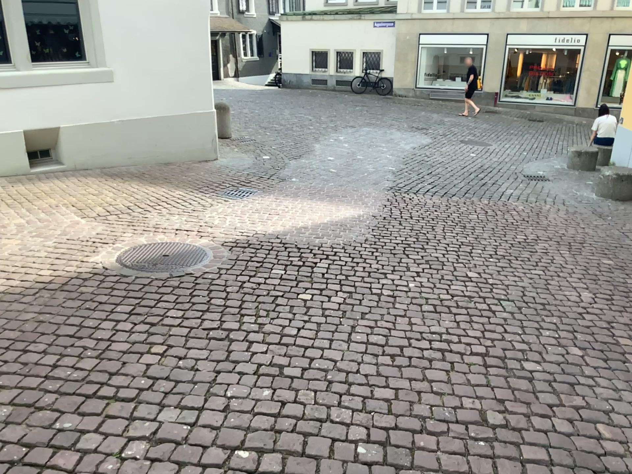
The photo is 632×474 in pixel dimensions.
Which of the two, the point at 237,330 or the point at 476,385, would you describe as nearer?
the point at 476,385

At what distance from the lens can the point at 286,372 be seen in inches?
105

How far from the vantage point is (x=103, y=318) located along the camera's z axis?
3.17 meters

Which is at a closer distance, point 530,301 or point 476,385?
point 476,385

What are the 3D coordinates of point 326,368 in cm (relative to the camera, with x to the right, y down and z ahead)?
(8, 68, 274)

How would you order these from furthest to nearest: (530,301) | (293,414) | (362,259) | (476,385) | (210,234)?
(210,234) > (362,259) > (530,301) > (476,385) > (293,414)

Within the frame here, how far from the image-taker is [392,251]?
4.75m

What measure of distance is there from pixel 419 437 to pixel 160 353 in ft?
4.65

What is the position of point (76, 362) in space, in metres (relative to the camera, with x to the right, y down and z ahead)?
(-1.20, 0.64, 2.68)

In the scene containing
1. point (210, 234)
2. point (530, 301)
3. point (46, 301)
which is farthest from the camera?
point (210, 234)

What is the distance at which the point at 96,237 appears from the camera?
4715 millimetres

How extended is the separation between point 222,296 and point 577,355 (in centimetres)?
223

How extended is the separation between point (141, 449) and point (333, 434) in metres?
0.78

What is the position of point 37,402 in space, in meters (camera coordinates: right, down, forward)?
(-1.22, 0.74, 2.35)

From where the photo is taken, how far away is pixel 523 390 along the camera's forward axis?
2613 mm

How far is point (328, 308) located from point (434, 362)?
2.86 ft

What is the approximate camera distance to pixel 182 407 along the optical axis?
7.73 ft

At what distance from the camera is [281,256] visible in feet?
14.6

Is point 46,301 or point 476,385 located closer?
point 476,385

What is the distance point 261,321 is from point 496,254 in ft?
8.51

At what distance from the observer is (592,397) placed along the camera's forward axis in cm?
260

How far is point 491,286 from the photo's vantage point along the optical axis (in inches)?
159

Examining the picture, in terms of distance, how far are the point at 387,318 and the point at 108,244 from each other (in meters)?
2.56
